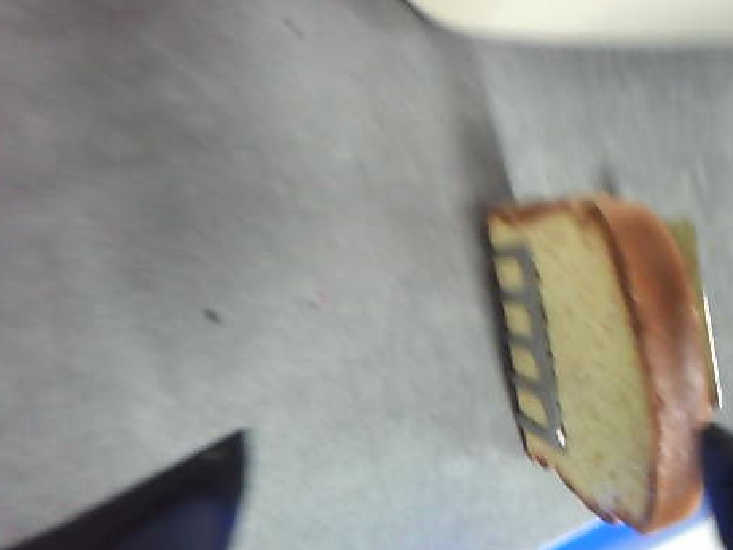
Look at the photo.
**Under 2 inches from my fingertips to the bread near (599, 359)?**
no

